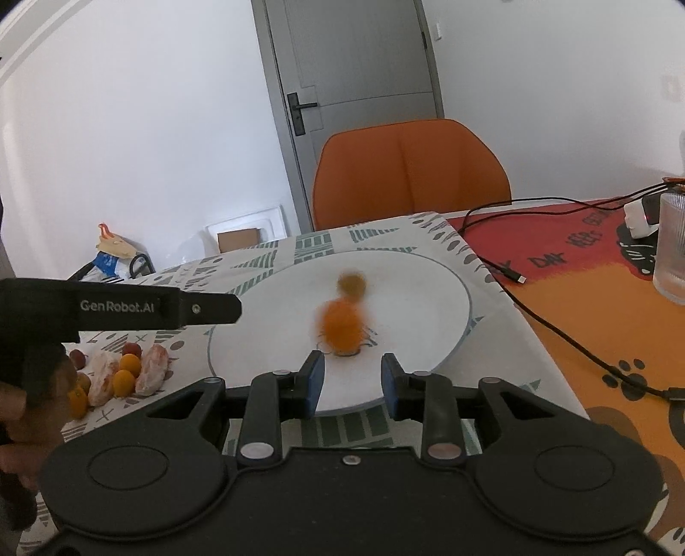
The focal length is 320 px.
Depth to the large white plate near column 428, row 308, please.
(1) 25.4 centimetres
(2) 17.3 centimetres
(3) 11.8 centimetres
(1)
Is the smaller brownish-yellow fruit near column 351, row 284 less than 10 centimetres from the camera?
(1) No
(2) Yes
(1)
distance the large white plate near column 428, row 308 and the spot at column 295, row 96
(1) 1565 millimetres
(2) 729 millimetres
(1)
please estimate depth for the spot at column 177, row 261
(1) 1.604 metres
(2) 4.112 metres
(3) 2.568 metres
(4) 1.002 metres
(1)
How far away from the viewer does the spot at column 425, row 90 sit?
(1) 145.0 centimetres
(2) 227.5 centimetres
(1)
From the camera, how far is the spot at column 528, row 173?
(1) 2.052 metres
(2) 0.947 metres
(2)
